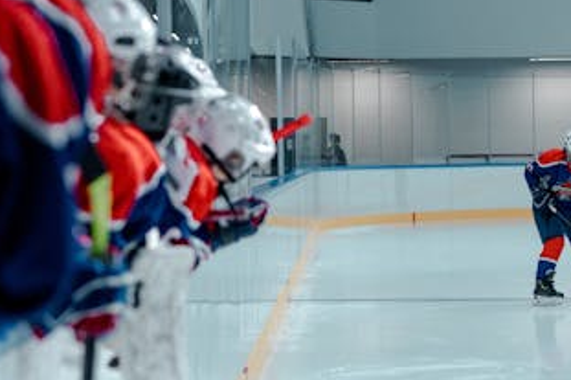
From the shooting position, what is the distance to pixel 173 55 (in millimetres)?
2340

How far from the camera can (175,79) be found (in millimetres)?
2356

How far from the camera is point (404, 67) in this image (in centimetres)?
2257

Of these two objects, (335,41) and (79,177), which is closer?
(79,177)

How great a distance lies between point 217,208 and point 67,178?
1997mm

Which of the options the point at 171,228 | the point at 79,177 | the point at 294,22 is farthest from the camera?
the point at 294,22

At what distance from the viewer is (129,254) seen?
7.61ft

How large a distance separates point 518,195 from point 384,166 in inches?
71.4

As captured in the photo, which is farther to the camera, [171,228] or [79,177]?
[171,228]

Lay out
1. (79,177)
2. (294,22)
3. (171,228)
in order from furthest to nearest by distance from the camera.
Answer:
1. (294,22)
2. (171,228)
3. (79,177)

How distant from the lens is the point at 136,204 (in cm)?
246

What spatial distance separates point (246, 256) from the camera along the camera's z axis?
7.24 metres

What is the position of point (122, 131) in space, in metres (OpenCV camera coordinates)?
(-0.26, -0.09, 2.32)

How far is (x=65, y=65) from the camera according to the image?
4.86 feet

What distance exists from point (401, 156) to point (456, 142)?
0.88 m

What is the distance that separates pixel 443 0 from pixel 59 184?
21.3 meters

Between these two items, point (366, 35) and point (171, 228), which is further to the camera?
point (366, 35)

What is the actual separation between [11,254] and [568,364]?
23.0ft

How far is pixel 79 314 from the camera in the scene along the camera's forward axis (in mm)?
1865

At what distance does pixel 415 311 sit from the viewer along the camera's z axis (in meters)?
10.3

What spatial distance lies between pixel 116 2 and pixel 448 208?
56.4ft

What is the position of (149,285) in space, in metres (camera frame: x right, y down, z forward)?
(-0.20, 0.14, 2.19)

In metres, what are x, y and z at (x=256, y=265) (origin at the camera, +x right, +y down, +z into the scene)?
(-0.16, 0.40, 7.81)
